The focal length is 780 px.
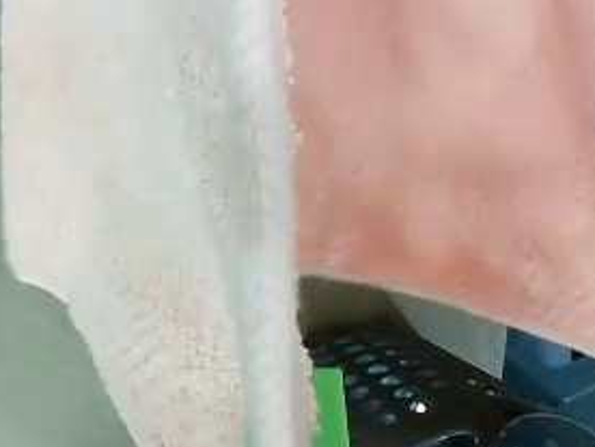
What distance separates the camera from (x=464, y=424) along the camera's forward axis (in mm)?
366

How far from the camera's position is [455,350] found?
608mm

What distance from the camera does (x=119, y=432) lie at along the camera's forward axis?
539 millimetres

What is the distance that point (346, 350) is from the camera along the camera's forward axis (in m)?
0.516

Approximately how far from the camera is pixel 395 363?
1.562ft

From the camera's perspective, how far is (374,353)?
0.501 m

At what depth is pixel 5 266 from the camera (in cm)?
48.4

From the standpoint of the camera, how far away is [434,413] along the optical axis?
1.268ft
